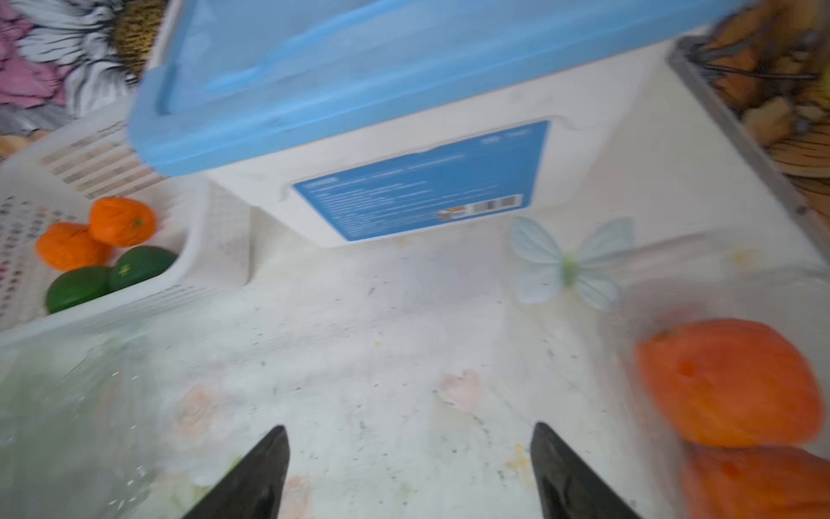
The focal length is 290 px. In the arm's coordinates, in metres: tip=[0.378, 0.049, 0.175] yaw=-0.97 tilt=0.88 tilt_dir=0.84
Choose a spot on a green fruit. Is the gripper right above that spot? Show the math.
Green fruit: at (145, 260)
Going straight down, the gripper lands at: (463, 410)
Gap right in the picture ≈ -0.336 m
Gap up in the picture ≈ 0.137 m
Picture right, in the arm's axes = (cos(yaw), sin(yaw)) = (cos(-0.97), sin(-0.97)) = (0.565, -0.825)
Picture up, in the arm's axes = (-sin(yaw), cos(yaw)) = (0.825, 0.565)
Move = gap right · picture right + gap up · picture up = -0.336 · (0.565, -0.825) + 0.137 · (0.825, 0.565) = (-0.077, 0.355) m
Goal = tip + move = (0.378, 0.049) + (-0.077, 0.355) = (0.301, 0.404) m
Length of the move = √((-0.077)² + 0.355²) = 0.363 m
Lined up (within 0.02 m)? 0.363 ≥ 0.02, so no
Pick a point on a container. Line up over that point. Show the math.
Container: at (393, 116)
Going straight down, the gripper lands at: (463, 410)
Gap right in the picture ≈ -0.013 m
Gap up in the picture ≈ 0.142 m
Picture right, in the arm's axes = (cos(yaw), sin(yaw)) = (cos(-0.97), sin(-0.97)) = (0.565, -0.825)
Picture up, in the arm's axes = (-sin(yaw), cos(yaw)) = (0.825, 0.565)
Move = gap right · picture right + gap up · picture up = -0.013 · (0.565, -0.825) + 0.142 · (0.825, 0.565) = (0.110, 0.091) m
Goal = tip + move = (0.378, 0.049) + (0.110, 0.091) = (0.488, 0.140) m
Length of the move = √(0.110² + 0.091²) = 0.143 m
Lined up already (within 0.02 m)? 0.143 ≥ 0.02, so no
